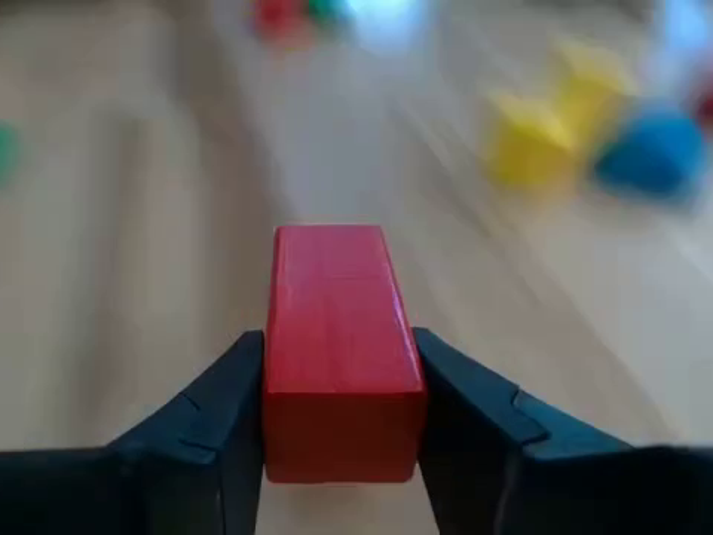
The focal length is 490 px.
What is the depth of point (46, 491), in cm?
3.6
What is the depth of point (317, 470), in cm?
8.8
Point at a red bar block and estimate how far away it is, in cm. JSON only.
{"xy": [342, 391], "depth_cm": 8.0}
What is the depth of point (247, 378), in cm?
8.1
